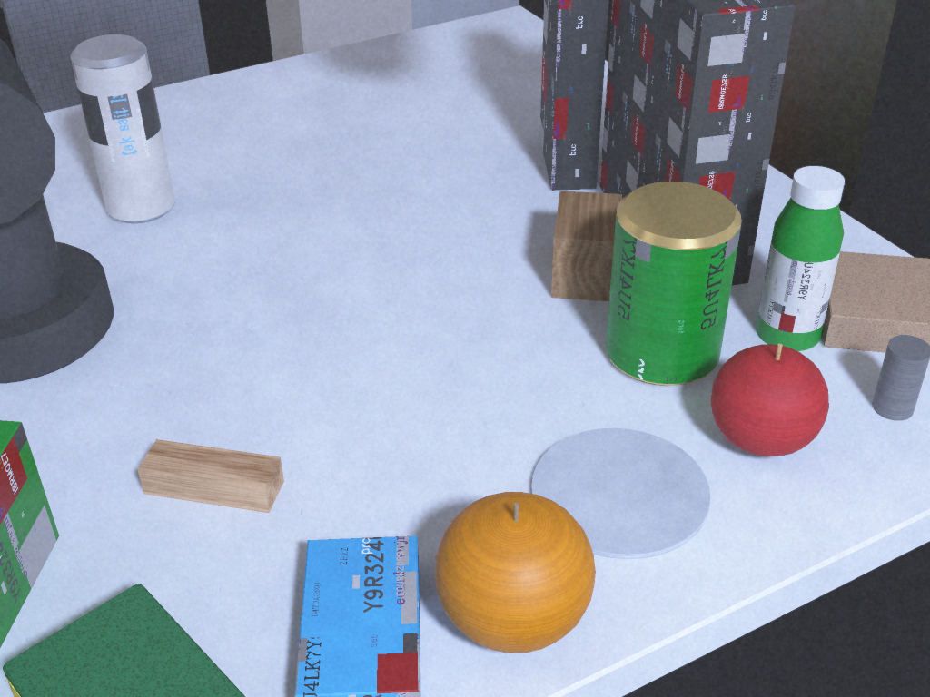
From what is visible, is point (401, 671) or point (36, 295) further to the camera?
point (36, 295)

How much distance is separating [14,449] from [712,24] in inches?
18.07

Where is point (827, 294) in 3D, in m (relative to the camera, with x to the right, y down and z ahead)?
(0.232, -0.034, 0.738)

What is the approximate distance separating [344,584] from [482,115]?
56.1 cm

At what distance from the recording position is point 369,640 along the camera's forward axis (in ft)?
1.807

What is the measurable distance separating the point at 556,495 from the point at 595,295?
19.7 centimetres

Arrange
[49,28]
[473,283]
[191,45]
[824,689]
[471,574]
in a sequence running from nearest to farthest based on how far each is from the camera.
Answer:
[471,574]
[473,283]
[824,689]
[49,28]
[191,45]

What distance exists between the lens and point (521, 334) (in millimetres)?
776

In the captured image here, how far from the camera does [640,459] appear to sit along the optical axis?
2.208 feet

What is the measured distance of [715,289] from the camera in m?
0.689

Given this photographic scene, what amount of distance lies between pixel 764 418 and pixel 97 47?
1.744 feet

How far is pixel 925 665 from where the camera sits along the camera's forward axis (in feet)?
5.568

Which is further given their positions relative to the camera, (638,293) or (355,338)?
(355,338)

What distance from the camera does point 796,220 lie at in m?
0.708

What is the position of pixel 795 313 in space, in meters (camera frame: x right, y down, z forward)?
(0.211, -0.022, 0.739)

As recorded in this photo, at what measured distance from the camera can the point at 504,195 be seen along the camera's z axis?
91.9cm

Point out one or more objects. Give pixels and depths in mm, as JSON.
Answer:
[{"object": "coaster", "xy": [626, 491], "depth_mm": 653}, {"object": "bottle", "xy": [802, 260], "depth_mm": 715}]

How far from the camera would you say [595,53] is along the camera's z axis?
85.4cm
